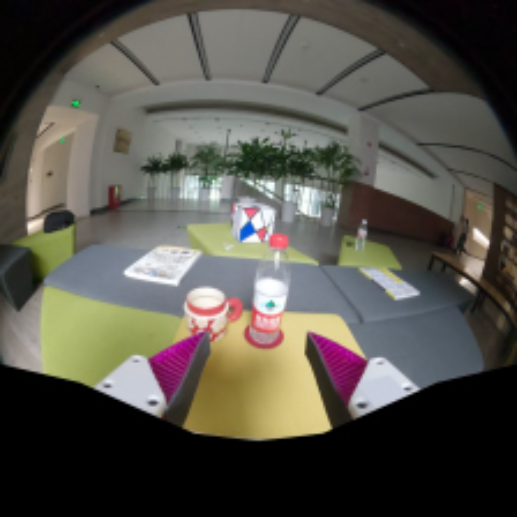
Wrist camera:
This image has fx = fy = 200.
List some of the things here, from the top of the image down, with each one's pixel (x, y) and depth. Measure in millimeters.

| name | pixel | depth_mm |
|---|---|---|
| framed picture | [123, 139] | 3749 |
| green potted plant | [255, 160] | 3553 |
| green potted plant | [176, 162] | 5324 |
| green potted plant | [208, 162] | 5565 |
| green potted plant | [338, 162] | 3817 |
| green potted plant | [153, 167] | 5196 |
| green potted plant | [301, 167] | 3749 |
| red fire extinguisher box | [114, 192] | 4017 |
| colorful geometric box | [255, 222] | 1165 |
| white magazine | [165, 264] | 778 |
| plastic bottle with red cap | [271, 280] | 348 |
| white magazine | [395, 287] | 823 |
| red and white mug | [206, 308] | 358 |

